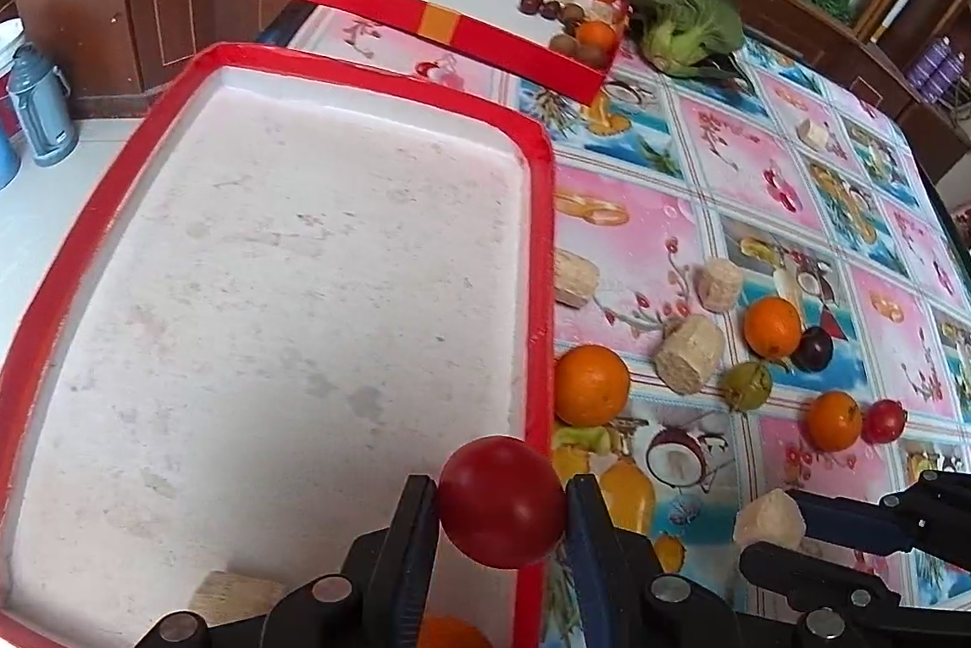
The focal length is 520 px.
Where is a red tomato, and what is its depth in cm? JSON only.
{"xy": [499, 493], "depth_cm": 11.1}
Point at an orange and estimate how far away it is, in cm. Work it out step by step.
Location: (589, 377)
Opposite edges: (591, 344), (591, 426)
Size in pixels = 426 − 344 = 82 px
True size ≈ 3.3 cm
Distance from the camera = focal length × true size ÷ size in pixels = 520 × 3.3 ÷ 82 = 20.9 cm
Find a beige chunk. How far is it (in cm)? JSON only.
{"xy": [687, 359], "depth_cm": 23.0}
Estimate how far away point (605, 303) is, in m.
0.265
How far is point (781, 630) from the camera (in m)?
0.068
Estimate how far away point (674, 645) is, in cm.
6.7
